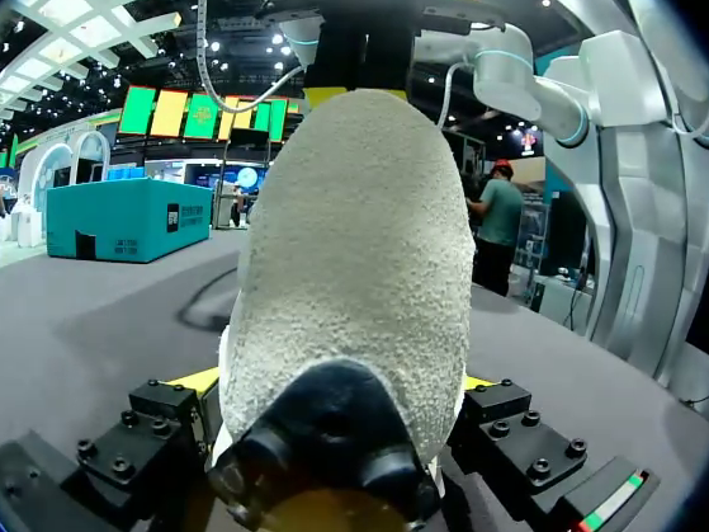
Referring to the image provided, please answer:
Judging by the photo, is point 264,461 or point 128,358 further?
point 128,358

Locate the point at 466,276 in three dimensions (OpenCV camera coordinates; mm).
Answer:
(28, 2, 64)

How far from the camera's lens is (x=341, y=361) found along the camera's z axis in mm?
55

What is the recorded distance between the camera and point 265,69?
4253 millimetres

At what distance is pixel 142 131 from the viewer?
3613 millimetres

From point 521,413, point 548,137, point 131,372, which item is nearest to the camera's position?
point 521,413

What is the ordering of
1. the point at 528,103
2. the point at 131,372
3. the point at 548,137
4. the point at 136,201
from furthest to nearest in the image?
the point at 548,137 > the point at 528,103 > the point at 136,201 > the point at 131,372

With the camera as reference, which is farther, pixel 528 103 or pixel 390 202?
pixel 528 103

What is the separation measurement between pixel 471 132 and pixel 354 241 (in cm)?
592.6

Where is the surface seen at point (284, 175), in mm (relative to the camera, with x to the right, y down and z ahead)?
(-17, -23, 64)

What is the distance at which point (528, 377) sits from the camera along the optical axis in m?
0.168

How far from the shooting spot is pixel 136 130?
3.504m

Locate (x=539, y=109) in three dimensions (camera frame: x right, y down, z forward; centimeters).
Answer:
(37.4, -31.3, 37.3)

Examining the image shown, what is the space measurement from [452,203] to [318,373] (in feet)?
0.173

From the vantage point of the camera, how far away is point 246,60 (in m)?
3.885

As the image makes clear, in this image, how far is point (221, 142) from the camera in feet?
15.191

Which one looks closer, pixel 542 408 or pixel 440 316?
pixel 440 316

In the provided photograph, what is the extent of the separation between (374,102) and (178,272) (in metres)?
0.372

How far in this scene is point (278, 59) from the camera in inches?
161.04

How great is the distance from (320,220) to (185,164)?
233.12 inches

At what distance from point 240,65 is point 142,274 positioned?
5.879 m

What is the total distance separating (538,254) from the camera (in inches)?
75.08

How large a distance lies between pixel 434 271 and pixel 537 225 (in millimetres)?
2527
